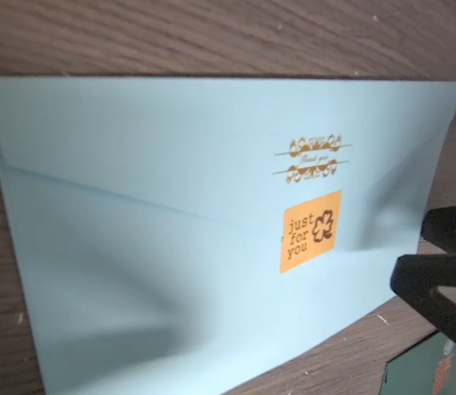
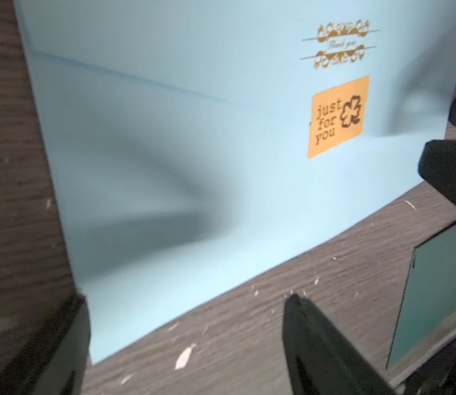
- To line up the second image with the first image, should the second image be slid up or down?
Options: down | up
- down
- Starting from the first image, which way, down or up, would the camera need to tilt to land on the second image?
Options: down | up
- down
